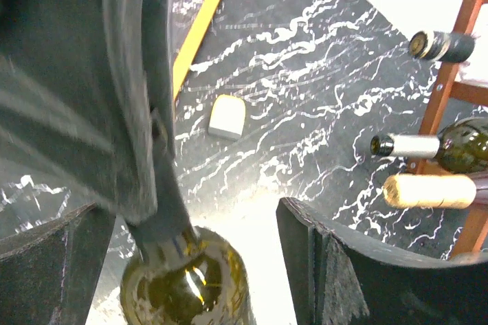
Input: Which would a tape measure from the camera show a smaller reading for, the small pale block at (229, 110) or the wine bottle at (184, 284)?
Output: The wine bottle.
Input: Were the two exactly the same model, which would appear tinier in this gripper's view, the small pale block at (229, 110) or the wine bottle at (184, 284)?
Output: The small pale block.
